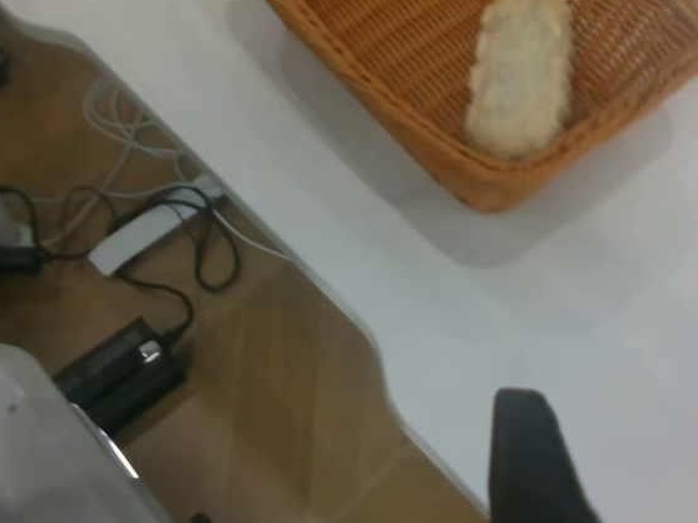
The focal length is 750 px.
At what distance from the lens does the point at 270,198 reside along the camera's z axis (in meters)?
0.487

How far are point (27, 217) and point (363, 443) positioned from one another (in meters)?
0.739

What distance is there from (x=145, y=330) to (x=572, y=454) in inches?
35.96

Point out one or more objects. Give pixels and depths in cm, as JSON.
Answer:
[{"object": "black power brick", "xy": [119, 374], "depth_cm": 118.4}, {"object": "wooden floor", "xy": [275, 374], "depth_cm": 125.4}]

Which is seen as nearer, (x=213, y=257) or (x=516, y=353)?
(x=516, y=353)

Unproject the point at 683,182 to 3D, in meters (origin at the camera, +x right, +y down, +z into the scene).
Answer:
(0.222, -0.052, 0.503)

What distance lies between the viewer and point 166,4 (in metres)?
0.560

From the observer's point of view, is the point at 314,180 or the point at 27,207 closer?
the point at 314,180

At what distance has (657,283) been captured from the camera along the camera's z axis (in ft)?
1.535

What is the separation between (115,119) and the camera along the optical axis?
58.81 inches

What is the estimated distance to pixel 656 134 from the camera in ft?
1.705

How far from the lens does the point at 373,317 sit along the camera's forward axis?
0.451 m

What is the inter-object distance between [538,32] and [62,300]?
105.8cm

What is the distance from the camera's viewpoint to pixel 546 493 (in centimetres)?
9.2

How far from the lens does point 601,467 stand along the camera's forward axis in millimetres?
416

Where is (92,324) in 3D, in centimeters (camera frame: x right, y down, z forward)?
(-43.7, 10.7, 129.7)

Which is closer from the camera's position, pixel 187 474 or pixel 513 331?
pixel 513 331

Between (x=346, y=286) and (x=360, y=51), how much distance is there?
0.183 metres
